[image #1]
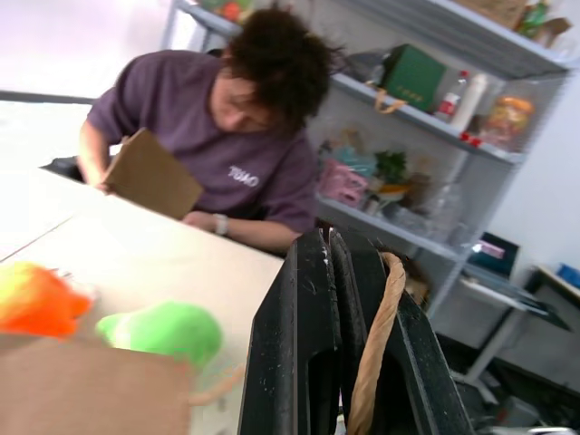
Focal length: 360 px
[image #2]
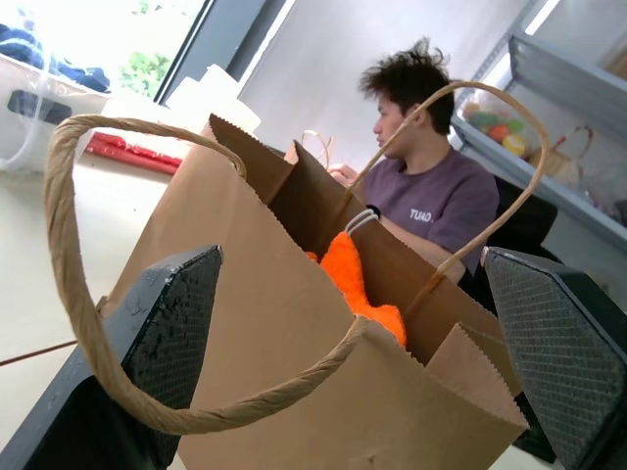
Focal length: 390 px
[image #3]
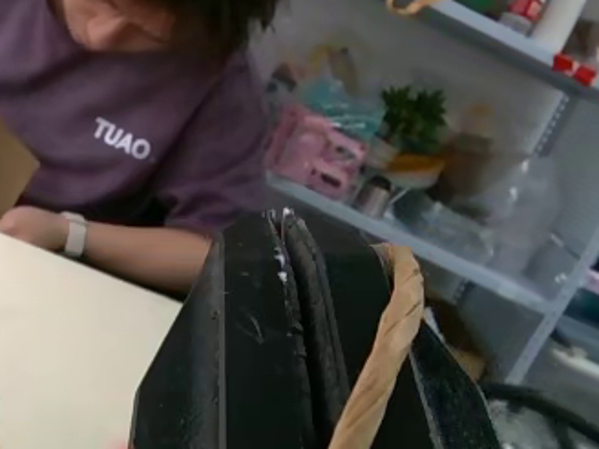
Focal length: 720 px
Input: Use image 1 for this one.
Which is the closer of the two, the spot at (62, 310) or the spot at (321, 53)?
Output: spot at (62, 310)
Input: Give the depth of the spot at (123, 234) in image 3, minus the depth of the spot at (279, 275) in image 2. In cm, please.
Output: 71.2
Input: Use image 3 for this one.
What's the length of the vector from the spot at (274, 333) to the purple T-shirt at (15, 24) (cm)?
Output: 84.3
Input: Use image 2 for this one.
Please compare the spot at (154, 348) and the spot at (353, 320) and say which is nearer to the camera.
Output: spot at (154, 348)
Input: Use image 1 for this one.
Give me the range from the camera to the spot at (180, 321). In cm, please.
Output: 31.7
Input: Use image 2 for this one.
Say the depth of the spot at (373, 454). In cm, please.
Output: 12.9
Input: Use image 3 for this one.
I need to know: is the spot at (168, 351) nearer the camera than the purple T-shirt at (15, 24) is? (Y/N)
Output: Y
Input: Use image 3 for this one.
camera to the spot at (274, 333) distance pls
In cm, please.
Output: 6.9
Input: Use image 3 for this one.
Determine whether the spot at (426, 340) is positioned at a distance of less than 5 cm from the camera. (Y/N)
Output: N
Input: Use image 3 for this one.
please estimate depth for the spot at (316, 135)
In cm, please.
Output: 157.6
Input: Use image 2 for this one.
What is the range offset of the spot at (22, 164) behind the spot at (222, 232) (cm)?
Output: 15.0
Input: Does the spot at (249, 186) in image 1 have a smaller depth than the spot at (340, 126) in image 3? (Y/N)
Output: Y
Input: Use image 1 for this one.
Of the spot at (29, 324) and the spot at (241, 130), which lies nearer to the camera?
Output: spot at (29, 324)
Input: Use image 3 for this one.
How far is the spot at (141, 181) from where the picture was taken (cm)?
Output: 91.5
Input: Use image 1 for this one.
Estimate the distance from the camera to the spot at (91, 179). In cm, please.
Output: 82.4
